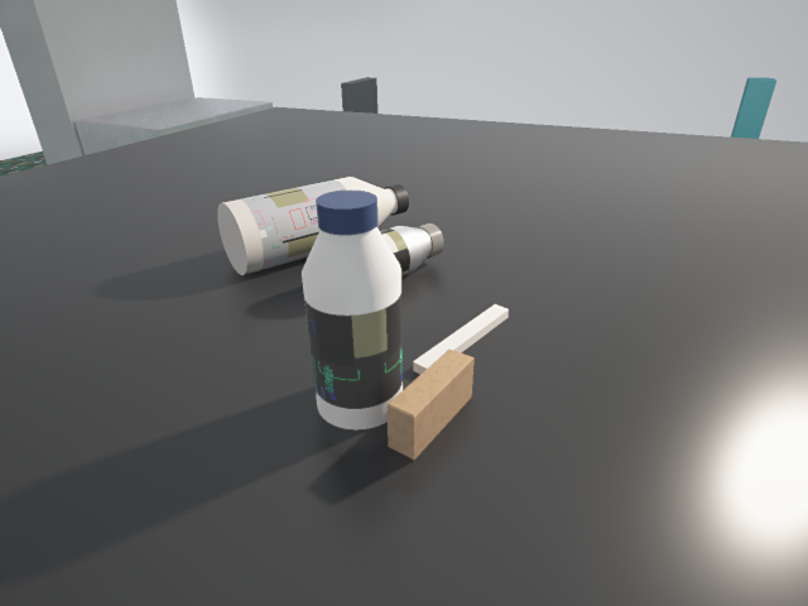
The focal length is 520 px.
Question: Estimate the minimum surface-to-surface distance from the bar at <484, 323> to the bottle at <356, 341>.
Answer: 1.8 cm

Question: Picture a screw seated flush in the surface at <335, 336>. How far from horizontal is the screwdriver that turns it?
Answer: 0 deg

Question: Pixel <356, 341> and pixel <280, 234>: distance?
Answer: 21.5 cm

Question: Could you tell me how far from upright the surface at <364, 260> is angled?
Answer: 27 deg

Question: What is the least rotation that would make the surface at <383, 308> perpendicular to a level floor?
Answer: 1 deg

